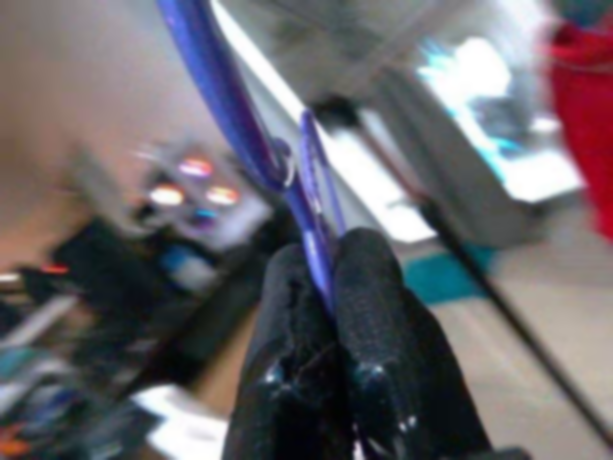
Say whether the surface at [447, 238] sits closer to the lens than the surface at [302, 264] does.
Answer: no
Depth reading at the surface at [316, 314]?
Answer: roughly 3 inches
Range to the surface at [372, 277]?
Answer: roughly 3 inches
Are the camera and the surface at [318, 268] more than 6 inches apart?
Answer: no
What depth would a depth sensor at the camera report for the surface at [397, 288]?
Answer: roughly 3 inches
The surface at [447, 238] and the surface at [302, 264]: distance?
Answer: roughly 19 inches
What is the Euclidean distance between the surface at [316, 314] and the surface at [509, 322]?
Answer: roughly 23 inches
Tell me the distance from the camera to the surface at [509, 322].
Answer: roughly 23 inches
